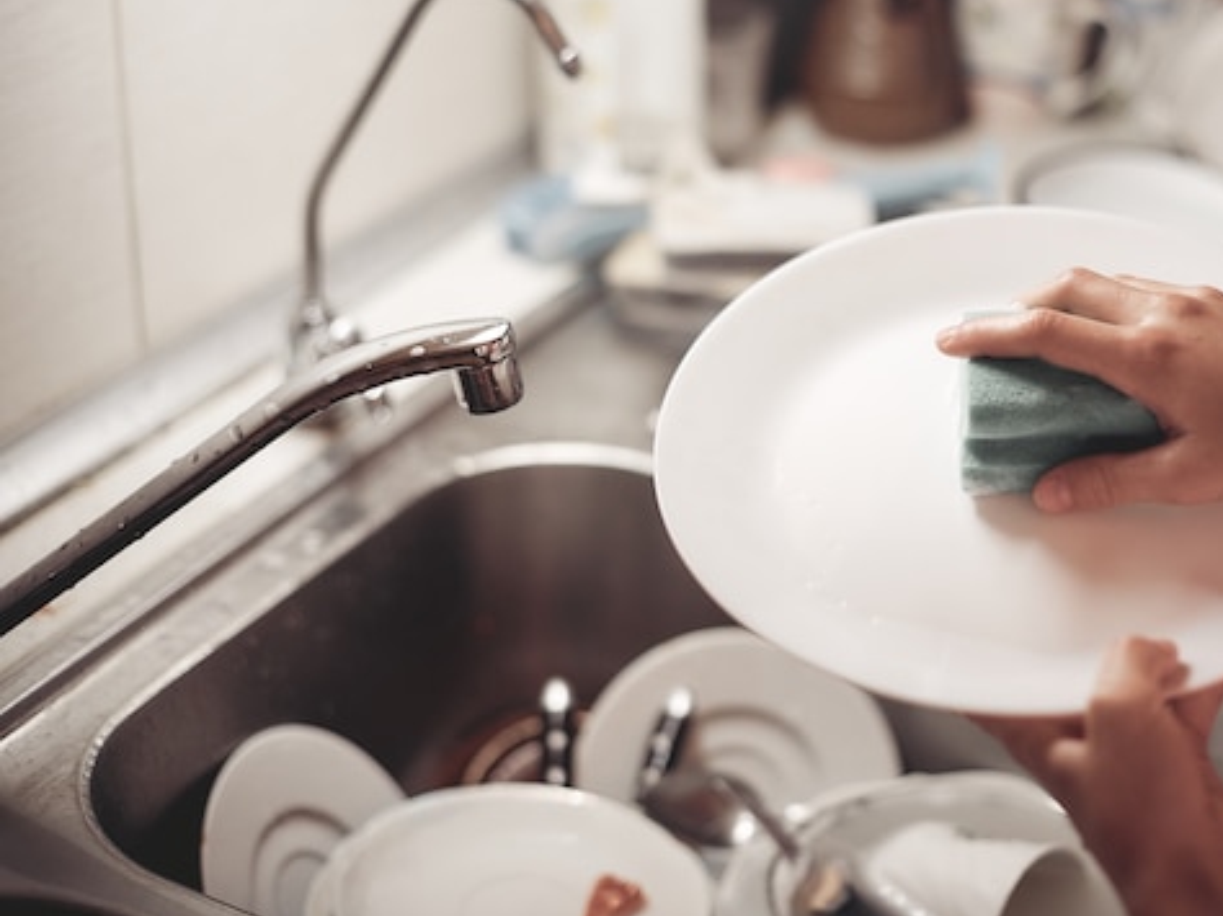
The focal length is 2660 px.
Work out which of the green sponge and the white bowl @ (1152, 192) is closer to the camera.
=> The green sponge sits closer.
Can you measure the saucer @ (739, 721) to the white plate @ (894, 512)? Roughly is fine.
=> Somewhere around 1 foot.
